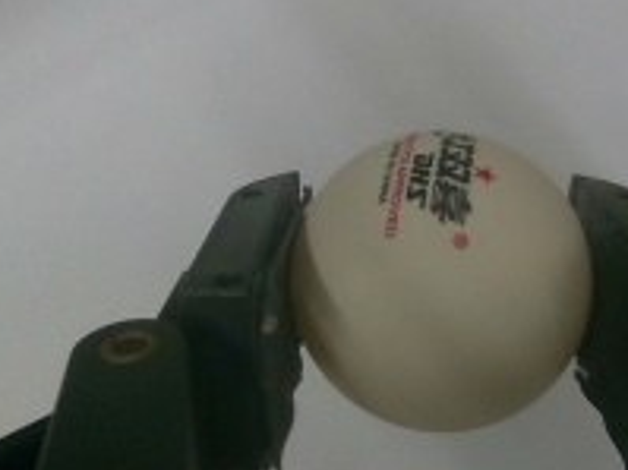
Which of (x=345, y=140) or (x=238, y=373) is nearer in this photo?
(x=238, y=373)

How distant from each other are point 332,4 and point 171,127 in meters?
0.072

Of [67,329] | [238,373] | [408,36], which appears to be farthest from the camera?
[408,36]

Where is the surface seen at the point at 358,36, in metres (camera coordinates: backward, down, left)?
(-0.239, -0.071, -0.016)

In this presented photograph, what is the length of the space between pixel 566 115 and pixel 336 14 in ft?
0.292

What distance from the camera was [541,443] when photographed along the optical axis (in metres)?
0.207

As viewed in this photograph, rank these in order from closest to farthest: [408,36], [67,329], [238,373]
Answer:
[238,373]
[67,329]
[408,36]

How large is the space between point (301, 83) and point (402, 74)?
1.39 inches

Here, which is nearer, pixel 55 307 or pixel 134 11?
pixel 55 307

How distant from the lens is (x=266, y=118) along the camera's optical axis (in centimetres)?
23.2

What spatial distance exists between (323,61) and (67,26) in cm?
8.9

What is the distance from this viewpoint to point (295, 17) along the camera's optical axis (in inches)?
9.48

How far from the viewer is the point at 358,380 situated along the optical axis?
0.086 meters

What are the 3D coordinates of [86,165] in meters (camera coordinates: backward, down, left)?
(-0.229, -0.023, 0.074)

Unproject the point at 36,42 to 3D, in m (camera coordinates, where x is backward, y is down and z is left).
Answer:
(-0.239, -0.066, 0.095)

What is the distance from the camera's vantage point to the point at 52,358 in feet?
0.706

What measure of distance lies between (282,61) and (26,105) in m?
0.086

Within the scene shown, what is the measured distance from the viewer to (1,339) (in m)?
0.217

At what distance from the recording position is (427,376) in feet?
0.265

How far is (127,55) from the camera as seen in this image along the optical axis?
238mm

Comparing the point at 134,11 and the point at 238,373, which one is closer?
the point at 238,373

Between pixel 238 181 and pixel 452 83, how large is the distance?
8.2 centimetres

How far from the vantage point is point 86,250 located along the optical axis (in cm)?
22.3
